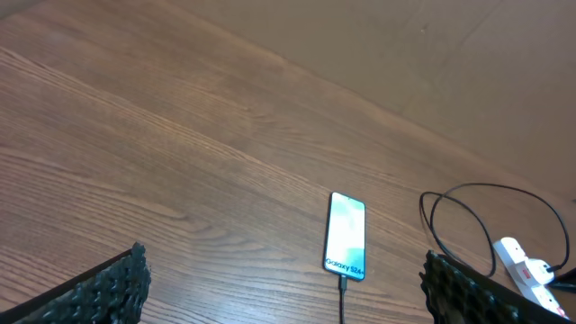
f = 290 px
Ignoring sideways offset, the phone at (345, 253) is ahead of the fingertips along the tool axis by 31.1 centimetres.
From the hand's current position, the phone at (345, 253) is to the right.
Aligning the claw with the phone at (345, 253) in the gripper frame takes 9.6 centimetres right and 28.8 centimetres down.
